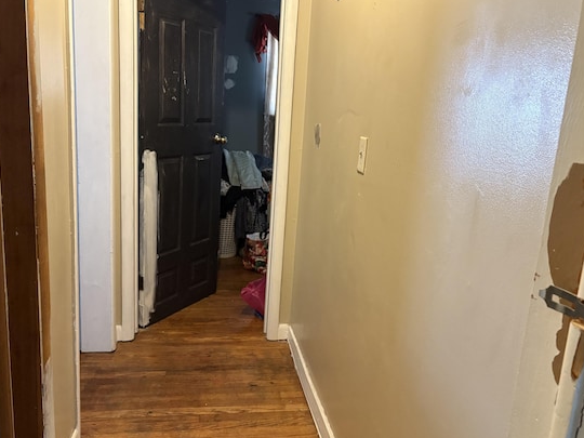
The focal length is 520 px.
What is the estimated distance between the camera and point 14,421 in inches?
50.2

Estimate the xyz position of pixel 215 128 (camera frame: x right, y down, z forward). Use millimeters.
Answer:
(-453, -542, 3139)

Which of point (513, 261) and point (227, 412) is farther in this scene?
point (227, 412)

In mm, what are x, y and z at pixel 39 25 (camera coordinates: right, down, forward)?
(-609, -468, 1289)

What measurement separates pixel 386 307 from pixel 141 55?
1.88 meters

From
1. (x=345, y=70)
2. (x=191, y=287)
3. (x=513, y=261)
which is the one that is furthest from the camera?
(x=191, y=287)

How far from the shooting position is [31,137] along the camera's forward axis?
3.89 ft

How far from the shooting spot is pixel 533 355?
60cm

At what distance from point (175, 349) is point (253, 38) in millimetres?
2878

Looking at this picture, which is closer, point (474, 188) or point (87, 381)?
point (474, 188)

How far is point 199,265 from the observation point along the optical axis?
3230 mm

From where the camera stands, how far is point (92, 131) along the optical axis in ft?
7.73

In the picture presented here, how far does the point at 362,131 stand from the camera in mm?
1601

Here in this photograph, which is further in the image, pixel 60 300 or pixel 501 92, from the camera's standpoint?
pixel 60 300

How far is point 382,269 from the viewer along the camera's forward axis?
1379 mm

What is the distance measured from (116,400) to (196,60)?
177 centimetres

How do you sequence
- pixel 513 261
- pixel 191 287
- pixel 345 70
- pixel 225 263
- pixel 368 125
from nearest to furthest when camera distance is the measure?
pixel 513 261
pixel 368 125
pixel 345 70
pixel 191 287
pixel 225 263

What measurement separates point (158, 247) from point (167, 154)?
1.65 ft

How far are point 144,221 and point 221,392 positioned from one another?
980mm

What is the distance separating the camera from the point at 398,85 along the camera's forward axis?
1.31 m

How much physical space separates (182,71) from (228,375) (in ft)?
5.17

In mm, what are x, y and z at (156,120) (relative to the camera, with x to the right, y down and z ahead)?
(-691, -503, 2701)

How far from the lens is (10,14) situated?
1.09 metres
